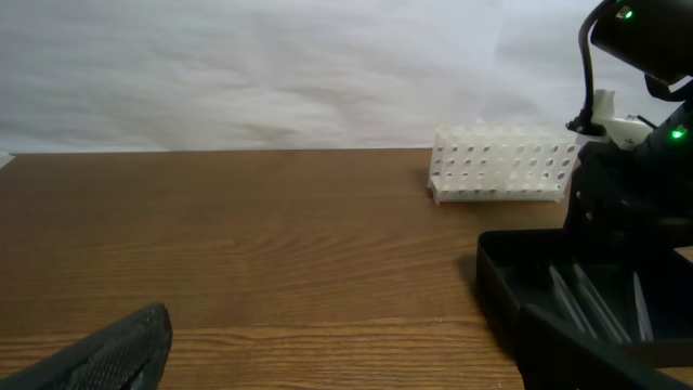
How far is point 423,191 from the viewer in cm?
51.1

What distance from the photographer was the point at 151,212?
1.507ft

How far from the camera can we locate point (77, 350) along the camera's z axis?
0.07 m

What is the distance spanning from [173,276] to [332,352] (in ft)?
0.61

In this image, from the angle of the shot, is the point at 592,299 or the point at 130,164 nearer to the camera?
the point at 592,299

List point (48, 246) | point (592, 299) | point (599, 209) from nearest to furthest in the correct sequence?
point (599, 209), point (592, 299), point (48, 246)

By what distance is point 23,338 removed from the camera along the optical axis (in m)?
0.29

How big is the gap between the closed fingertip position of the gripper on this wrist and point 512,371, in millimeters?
241

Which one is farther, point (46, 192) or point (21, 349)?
point (46, 192)

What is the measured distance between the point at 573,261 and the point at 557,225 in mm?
81

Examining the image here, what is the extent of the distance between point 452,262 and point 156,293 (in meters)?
0.30

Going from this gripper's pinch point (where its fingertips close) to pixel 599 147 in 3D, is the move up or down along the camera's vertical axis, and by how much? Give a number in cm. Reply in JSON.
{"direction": "up", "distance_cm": 7.5}

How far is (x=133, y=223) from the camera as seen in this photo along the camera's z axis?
0.44 metres

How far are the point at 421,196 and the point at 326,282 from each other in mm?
213

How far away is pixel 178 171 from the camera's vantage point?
1.847 ft

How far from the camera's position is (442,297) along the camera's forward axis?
1.100 feet

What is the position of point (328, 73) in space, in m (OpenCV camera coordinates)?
(-0.019, -0.201, 0.573)

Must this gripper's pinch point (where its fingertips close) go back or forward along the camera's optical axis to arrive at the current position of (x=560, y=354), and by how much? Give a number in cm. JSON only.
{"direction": "back", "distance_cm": 2.2}

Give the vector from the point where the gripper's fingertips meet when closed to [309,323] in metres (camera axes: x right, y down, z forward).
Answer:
(-0.028, 0.077, 0.213)

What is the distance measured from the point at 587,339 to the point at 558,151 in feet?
1.48

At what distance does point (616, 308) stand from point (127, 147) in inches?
28.93

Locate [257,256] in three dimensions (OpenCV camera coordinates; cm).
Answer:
(-9.2, 6.6, 38.7)

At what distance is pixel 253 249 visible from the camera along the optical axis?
0.40 m

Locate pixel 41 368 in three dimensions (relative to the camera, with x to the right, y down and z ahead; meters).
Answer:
(-0.055, 0.032, 0.064)

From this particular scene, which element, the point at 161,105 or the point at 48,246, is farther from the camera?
the point at 161,105

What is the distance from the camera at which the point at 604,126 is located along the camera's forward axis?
0.968ft

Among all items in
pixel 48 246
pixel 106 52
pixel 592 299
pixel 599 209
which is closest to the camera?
pixel 599 209
